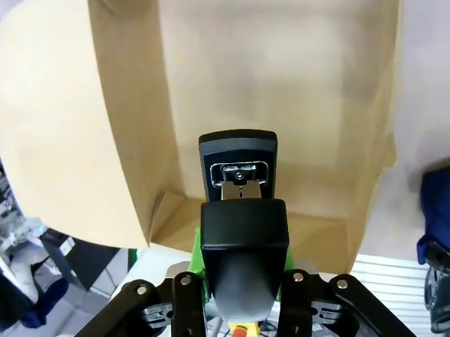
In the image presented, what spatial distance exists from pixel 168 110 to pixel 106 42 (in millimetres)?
102

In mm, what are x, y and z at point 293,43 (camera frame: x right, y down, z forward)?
(53, -98, 199)

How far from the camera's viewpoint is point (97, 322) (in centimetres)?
8.5

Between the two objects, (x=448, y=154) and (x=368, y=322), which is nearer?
(x=368, y=322)

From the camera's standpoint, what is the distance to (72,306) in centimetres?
225.6

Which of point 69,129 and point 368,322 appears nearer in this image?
point 368,322

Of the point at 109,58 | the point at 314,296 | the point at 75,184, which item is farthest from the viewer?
the point at 75,184

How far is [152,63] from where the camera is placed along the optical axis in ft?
0.739

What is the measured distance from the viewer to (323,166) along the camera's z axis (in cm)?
24.4

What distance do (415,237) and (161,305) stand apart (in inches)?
11.02

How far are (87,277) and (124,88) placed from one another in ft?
6.069

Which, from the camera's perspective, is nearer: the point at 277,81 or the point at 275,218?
the point at 275,218

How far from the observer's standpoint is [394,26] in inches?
4.51

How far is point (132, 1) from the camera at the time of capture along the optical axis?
18.4 cm

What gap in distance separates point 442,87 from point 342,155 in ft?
0.365

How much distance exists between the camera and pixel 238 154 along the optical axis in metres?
0.137

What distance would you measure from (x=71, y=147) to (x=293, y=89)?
0.634ft

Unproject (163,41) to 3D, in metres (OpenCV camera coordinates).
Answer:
(-0.056, -0.115, 0.230)

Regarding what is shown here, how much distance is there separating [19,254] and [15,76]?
2.106 m

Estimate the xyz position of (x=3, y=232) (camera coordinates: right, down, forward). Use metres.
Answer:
(-1.438, 0.405, 1.369)

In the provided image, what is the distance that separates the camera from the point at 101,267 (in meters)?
1.772

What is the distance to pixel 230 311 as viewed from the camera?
0.409ft

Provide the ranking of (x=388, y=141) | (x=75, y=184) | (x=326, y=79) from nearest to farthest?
(x=388, y=141)
(x=326, y=79)
(x=75, y=184)
